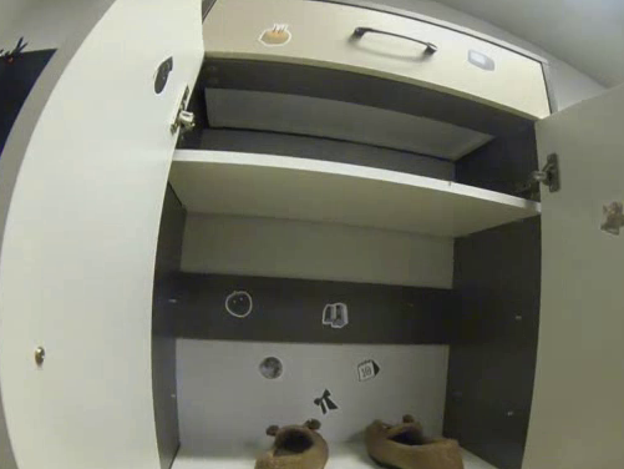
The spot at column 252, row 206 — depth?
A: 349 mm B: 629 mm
B
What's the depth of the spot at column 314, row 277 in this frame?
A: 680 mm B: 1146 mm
A
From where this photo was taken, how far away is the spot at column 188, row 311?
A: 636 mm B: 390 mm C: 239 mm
A
